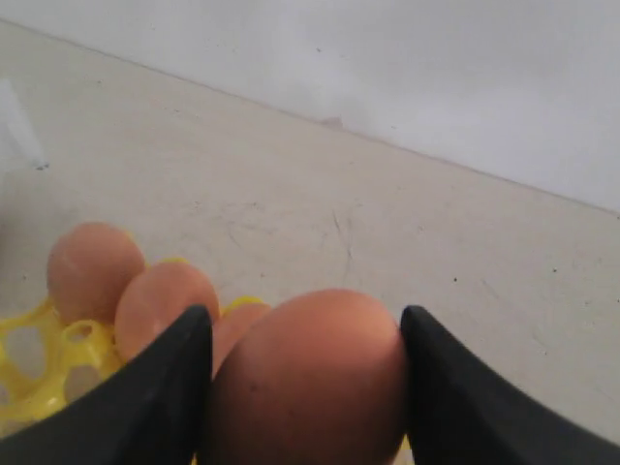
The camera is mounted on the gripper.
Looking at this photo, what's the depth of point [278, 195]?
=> Approximately 34.7 centimetres.
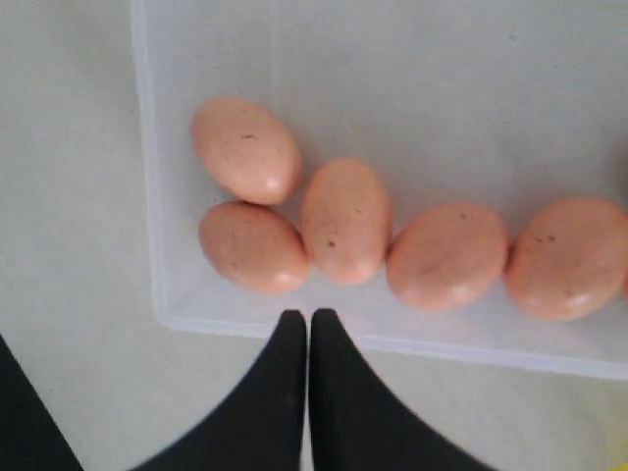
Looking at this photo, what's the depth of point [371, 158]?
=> Approximately 24.6 centimetres.
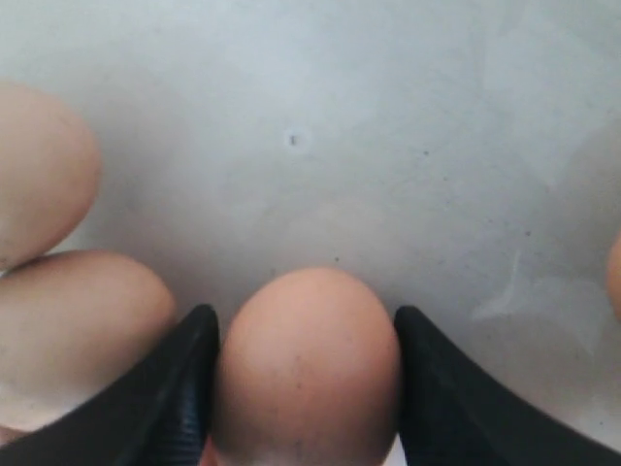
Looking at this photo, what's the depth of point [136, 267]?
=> Approximately 11.7 centimetres.
